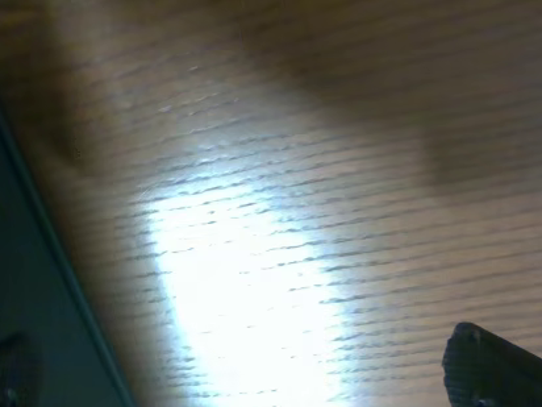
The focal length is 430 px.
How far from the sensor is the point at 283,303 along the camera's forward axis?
0.144m

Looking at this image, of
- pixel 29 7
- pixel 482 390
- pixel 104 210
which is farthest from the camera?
pixel 104 210

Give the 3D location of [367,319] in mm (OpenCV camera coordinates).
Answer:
(32, 39, 146)

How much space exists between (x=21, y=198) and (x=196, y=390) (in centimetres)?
9.3

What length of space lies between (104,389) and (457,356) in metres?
0.112

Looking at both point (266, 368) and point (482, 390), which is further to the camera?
point (266, 368)

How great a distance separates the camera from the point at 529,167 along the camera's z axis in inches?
5.00

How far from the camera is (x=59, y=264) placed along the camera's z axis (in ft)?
0.425

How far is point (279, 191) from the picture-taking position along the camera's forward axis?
12.9 centimetres

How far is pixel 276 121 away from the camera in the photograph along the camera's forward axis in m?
0.121

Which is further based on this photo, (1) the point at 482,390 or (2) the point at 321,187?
(2) the point at 321,187

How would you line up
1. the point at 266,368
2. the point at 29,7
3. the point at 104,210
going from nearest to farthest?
the point at 29,7
the point at 104,210
the point at 266,368

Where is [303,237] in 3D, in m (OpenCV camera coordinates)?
(0.010, 0.011, 0.135)

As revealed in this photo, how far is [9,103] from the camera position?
118 millimetres

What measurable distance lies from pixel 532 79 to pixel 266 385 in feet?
0.419

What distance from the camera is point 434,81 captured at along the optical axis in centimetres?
11.8

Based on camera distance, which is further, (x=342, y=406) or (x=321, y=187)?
(x=342, y=406)

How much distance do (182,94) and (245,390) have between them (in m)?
0.108

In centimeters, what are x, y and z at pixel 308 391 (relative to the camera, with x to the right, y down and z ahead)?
(1.3, 6.9, 15.7)

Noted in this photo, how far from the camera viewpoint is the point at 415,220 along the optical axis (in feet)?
0.435

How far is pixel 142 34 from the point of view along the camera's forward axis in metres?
0.112
